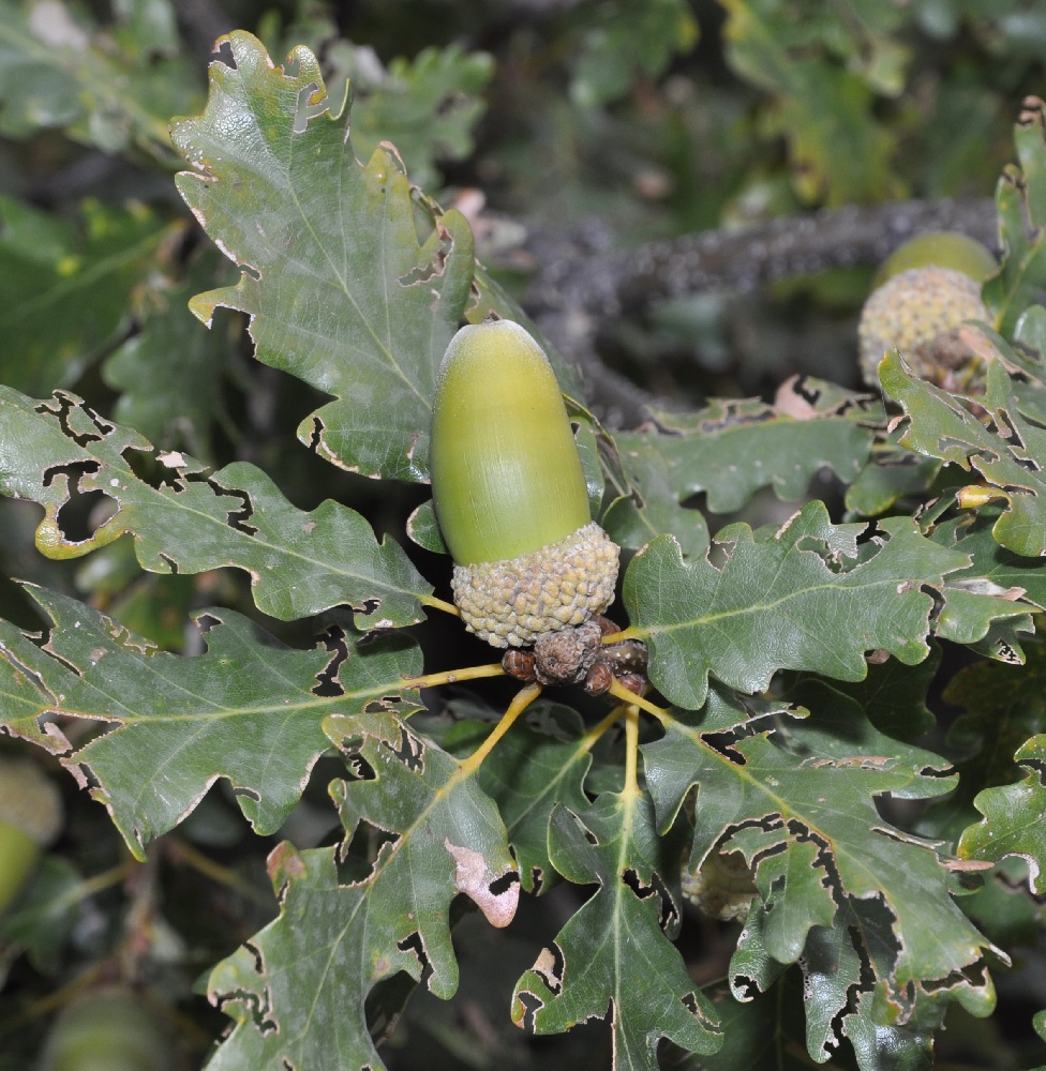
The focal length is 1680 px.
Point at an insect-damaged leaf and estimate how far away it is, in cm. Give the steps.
Location: (327, 256)
Edges: (224, 38), (427, 474)
Size in the image = sqrt((427 - 224)**2 + (474 - 38)**2) = 481 px
Physical size ~ 5.1 cm
Distance from the camera = focal length * physical size / size in the image = 1680 * 5.1 / 481 = 17.8 cm
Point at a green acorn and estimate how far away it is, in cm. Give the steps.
Location: (513, 491)
Edges: (478, 323), (542, 632)
Size in the image = sqrt((542 - 478)**2 + (632 - 323)**2) = 316 px
Physical size ~ 3.2 cm
Distance from the camera = focal length * physical size / size in the image = 1680 * 3.2 / 316 = 17.0 cm
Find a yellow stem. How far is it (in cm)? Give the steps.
Location: (453, 676)
Edges: (403, 683), (502, 668)
Size in the image = sqrt((502 - 403)**2 + (683 - 668)**2) = 100 px
Physical size ~ 1.0 cm
Distance from the camera = focal length * physical size / size in the image = 1680 * 1.0 / 100 = 16.8 cm
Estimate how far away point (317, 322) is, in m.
0.18
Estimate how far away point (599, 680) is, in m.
0.18
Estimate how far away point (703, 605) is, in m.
0.17
